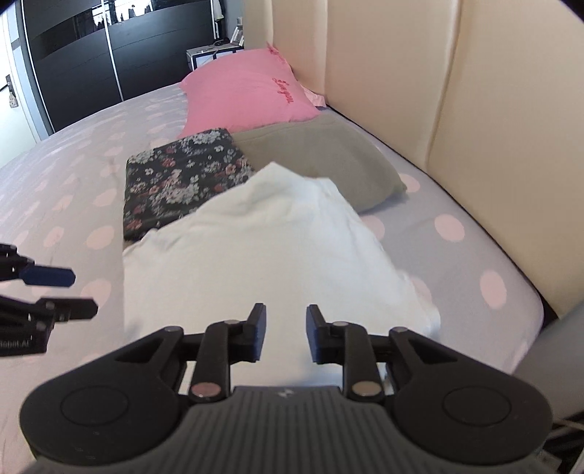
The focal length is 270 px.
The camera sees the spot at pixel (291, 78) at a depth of 821 mm.
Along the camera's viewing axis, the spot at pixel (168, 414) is 46 mm out.
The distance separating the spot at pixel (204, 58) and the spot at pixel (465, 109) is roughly 1565 mm.
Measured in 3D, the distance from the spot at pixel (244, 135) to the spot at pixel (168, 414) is 616 mm.
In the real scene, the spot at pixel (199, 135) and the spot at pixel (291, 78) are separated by 496 mm, point to point.
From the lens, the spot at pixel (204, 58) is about 1360 mm away.
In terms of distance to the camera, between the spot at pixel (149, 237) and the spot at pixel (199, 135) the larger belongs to the spot at pixel (199, 135).
